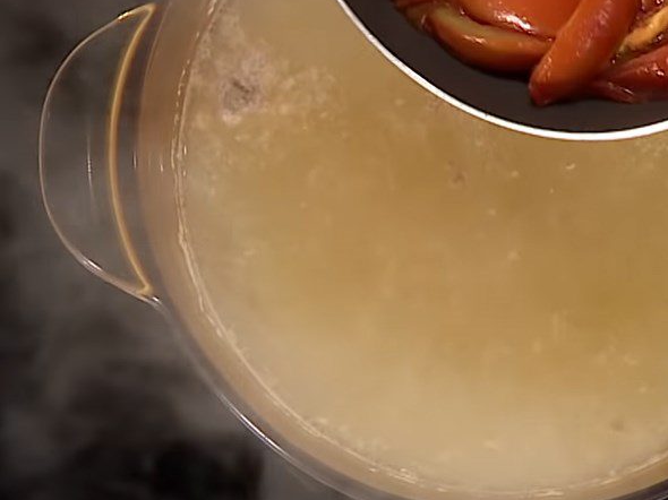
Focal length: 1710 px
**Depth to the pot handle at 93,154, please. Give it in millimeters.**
approx. 590 mm

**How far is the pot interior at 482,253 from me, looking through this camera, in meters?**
approx. 0.57 m

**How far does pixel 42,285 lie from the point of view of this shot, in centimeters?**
approx. 62 cm

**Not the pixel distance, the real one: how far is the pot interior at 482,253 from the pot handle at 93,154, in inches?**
approx. 6 in

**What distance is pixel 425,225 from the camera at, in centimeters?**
approx. 57 cm

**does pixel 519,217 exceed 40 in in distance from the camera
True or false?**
false

